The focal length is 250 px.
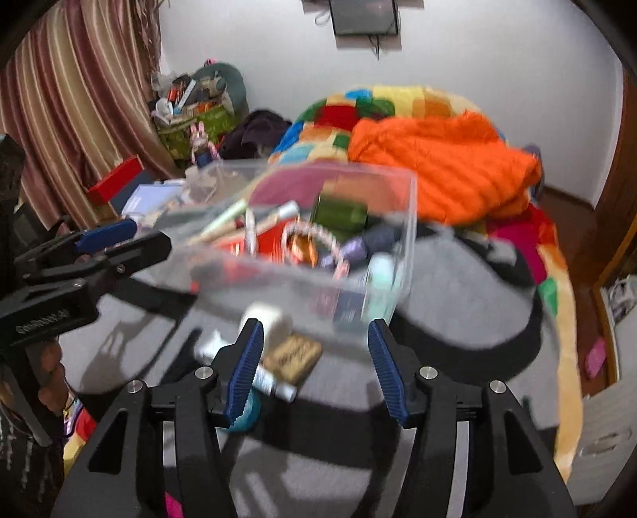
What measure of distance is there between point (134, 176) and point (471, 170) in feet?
4.180

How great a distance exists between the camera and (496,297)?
0.594 ft

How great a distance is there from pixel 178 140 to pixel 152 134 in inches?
9.31

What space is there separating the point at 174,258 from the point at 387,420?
0.672 ft

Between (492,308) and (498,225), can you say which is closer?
(492,308)

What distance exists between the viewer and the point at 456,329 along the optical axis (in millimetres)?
175

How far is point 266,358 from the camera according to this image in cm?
15.0

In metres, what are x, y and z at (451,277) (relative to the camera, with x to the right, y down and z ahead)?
(0.131, 0.013, 0.207)

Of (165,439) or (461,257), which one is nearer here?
(165,439)

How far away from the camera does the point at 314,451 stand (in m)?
0.123

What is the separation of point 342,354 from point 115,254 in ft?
0.541

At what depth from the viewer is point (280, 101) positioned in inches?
60.86

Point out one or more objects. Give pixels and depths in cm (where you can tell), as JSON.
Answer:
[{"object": "small tube", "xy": [275, 385], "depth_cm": 14.9}, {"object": "clear bin", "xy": [406, 223]}]

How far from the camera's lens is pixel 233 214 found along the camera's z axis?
12.06 inches

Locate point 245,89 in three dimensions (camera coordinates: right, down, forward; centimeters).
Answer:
(-52.0, -136.1, 150.9)

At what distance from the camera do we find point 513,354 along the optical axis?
144 millimetres

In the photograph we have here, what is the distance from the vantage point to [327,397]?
15.1 centimetres
